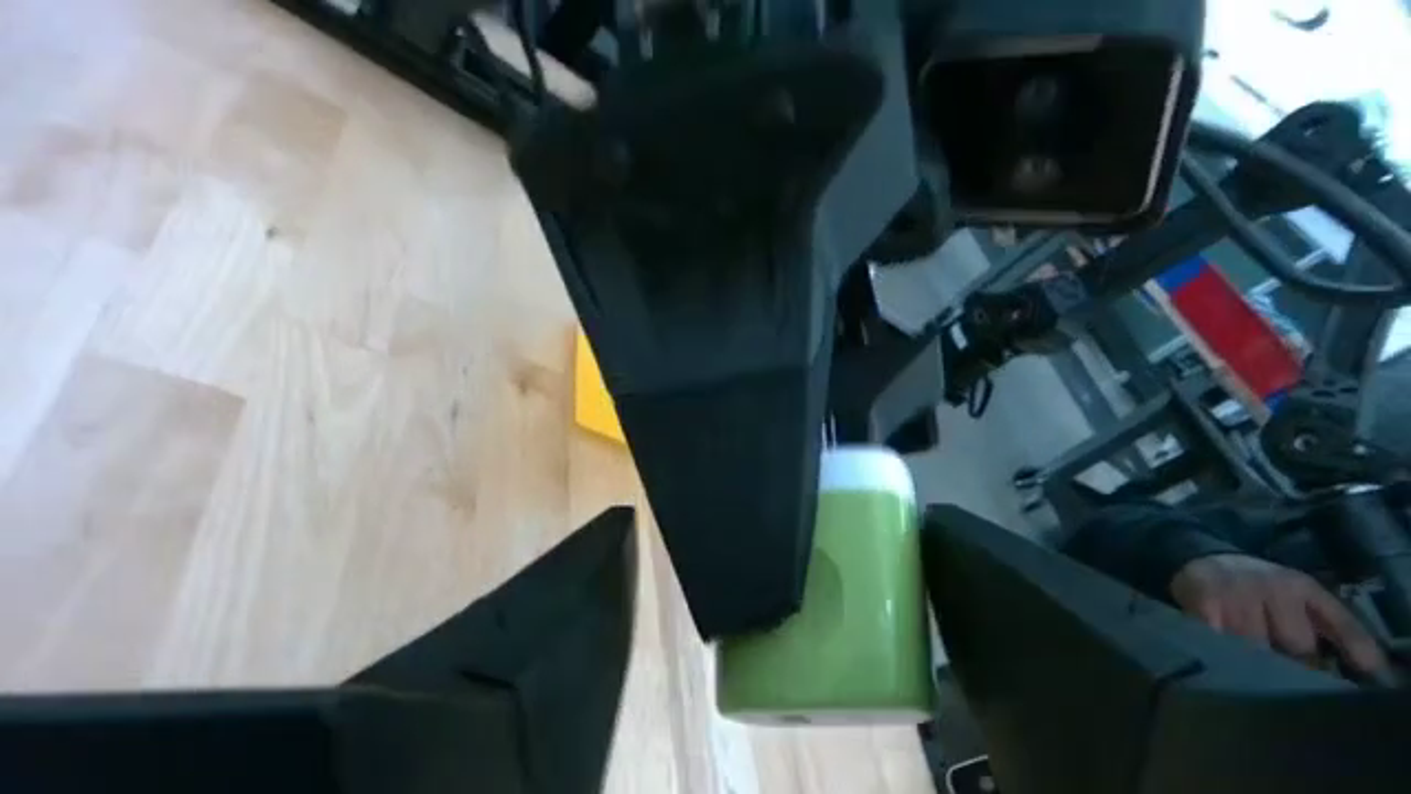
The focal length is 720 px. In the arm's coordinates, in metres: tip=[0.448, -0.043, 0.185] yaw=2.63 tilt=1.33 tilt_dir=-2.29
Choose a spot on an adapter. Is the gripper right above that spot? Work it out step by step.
Adapter: pixel (849, 585)
Going straight down, the gripper lands: below the image
Error right in the image ≈ 0.002 m
Error up in the image ≈ -0.016 m (measured in the arm's xy plane; from this camera angle, the point appears above the landing spot)
Image right, in the arm's axes = (cos(yaw), sin(yaw)) = (cos(2.63), sin(2.63)) = (-0.872, 0.490)
Image up, in the arm's axes = (-sin(yaw), cos(yaw)) = (-0.490, -0.872)
Move = error right × image right + error up × image up = 0.002 × (-0.872, 0.490) + (-0.016) × (-0.490, -0.872) = (0.006, 0.015) m
Goal = tip + move = (0.448, -0.043) + (0.006, 0.015) = (0.454, -0.028) m
Distance to move = √(0.006² + 0.015²) = 0.016 m
Lined up (within 0.02 m)? 0.016 < 0.02, so yes
